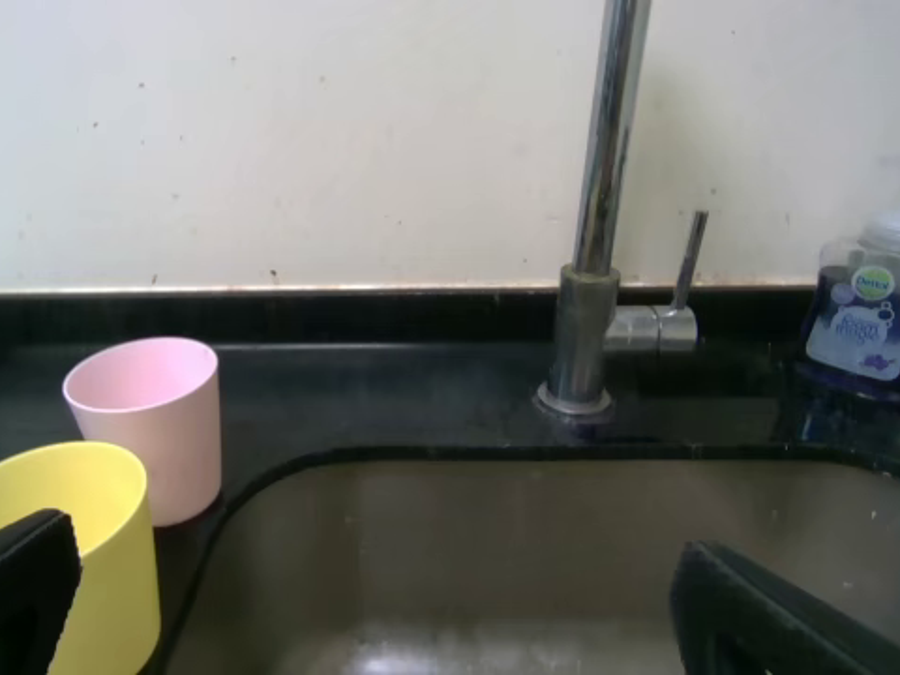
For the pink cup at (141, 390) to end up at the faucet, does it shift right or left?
right

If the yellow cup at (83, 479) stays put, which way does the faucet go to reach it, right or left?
left

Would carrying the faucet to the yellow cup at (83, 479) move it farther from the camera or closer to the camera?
closer

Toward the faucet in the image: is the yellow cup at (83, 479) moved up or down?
up

